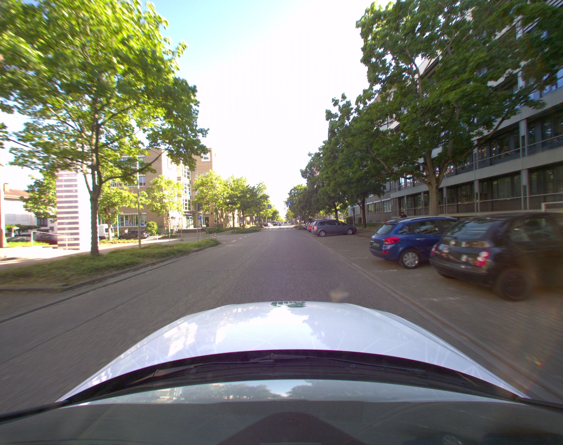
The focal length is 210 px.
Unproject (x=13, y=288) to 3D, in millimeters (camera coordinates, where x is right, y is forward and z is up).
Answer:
(-7002, 5427, -1705)

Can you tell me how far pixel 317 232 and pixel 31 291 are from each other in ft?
58.4

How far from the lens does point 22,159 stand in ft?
27.7

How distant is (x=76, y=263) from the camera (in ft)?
24.0

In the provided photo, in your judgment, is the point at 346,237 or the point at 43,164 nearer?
the point at 43,164

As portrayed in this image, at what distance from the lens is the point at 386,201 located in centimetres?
3869

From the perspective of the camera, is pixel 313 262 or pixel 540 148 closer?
pixel 313 262

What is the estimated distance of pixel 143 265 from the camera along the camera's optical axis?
8.23m

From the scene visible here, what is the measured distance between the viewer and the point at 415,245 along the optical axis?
627cm

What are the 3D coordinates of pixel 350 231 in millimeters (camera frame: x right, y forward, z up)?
(6307, 20590, -987)

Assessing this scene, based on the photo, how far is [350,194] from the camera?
22228 mm

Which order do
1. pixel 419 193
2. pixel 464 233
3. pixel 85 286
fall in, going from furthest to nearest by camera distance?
pixel 419 193 > pixel 85 286 > pixel 464 233

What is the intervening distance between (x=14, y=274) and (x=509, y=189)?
96.0 ft

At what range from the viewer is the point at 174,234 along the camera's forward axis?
3833cm

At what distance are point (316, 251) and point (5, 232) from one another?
25.7m

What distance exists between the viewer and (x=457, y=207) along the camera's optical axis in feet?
74.0

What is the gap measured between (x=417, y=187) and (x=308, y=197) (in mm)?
15975

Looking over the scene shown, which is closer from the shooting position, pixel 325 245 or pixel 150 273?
pixel 150 273

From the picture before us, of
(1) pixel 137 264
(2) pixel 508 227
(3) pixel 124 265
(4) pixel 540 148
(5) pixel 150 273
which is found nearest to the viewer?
(2) pixel 508 227

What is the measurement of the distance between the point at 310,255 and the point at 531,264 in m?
7.06

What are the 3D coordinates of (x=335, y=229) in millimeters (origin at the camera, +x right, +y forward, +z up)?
(4860, 20465, -802)

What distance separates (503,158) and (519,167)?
3.02m

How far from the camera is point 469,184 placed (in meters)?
21.2
